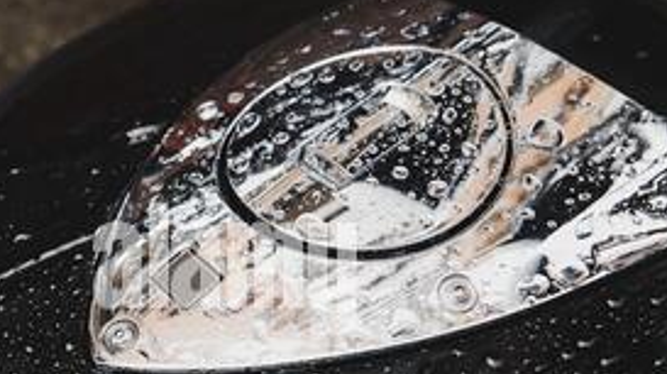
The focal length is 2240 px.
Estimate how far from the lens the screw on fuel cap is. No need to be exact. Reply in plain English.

Measured from the camera, the screw on fuel cap is 564 mm away.

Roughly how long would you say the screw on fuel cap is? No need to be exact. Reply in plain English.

The maximum extent of the screw on fuel cap is roughly 74 mm.

